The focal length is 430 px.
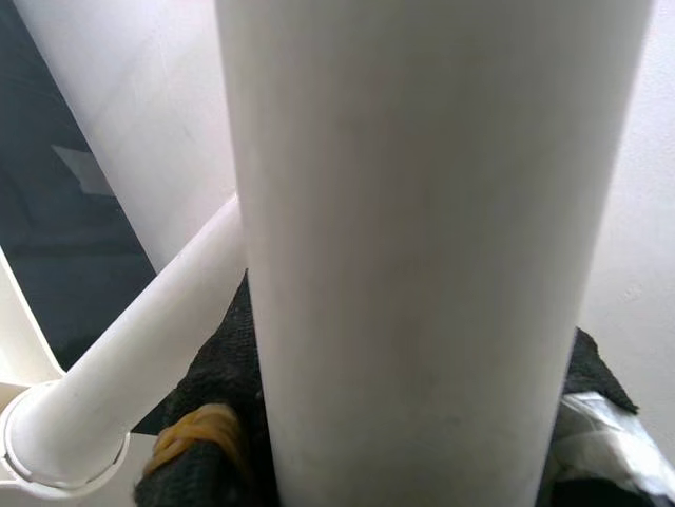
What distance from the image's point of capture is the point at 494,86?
41mm

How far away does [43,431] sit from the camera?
17.3cm

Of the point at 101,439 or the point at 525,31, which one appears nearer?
the point at 525,31

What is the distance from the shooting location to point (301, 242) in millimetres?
51

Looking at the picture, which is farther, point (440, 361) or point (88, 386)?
point (88, 386)

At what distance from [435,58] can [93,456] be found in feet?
0.68

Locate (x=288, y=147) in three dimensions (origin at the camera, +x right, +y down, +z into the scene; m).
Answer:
(-0.006, -0.011, 0.048)

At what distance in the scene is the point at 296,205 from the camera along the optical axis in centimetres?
5.0

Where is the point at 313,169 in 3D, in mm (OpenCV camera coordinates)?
(-3, -9, 48)

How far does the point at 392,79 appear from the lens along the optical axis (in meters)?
0.04

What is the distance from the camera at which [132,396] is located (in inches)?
6.70

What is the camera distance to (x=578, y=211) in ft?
0.17

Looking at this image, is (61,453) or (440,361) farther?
(61,453)

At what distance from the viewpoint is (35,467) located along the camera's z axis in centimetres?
17.5

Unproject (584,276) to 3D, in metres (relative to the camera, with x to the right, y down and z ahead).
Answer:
(0.033, 0.004, 0.058)

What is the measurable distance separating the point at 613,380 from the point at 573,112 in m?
0.05

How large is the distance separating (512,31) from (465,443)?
49mm

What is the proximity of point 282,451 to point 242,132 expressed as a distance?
0.146 ft

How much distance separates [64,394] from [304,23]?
18.7 cm

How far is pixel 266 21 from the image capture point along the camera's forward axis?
45mm

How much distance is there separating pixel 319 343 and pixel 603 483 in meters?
0.04
